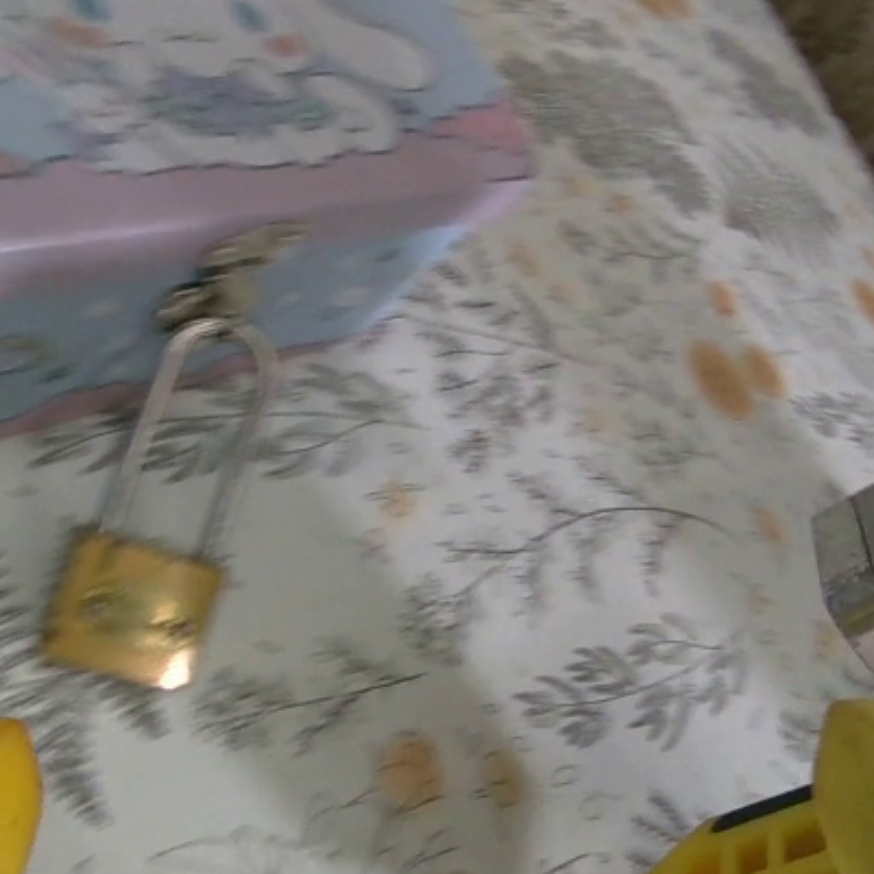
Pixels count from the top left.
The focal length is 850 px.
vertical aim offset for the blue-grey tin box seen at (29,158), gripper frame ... 2.2 inches up
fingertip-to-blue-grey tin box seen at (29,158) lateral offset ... 2.3 inches to the left
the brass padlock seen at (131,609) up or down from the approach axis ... down
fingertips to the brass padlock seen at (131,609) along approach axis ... 2.3 inches
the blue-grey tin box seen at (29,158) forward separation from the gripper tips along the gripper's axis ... 2.3 inches
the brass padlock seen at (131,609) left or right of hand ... left
